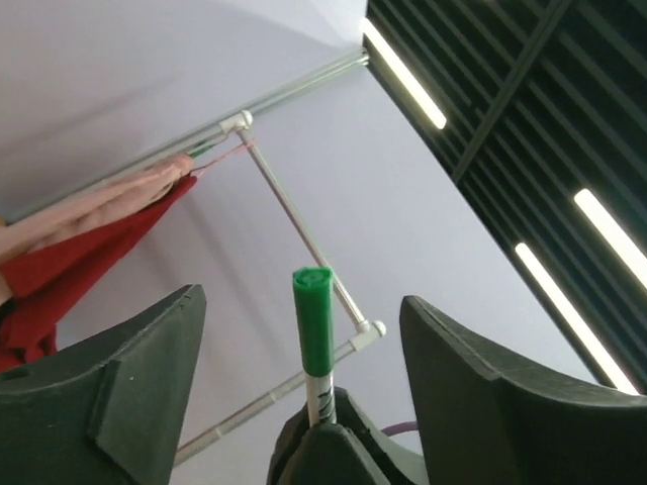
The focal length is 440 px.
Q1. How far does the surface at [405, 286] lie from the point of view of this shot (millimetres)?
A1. 939 mm

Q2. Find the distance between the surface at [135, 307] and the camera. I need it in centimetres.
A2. 91.4 cm

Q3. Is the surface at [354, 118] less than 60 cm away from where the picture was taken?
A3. no

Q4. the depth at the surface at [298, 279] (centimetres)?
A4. 12.8 cm

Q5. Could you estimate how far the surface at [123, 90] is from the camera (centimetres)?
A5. 83.0 cm

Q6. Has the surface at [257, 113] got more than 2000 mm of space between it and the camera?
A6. no

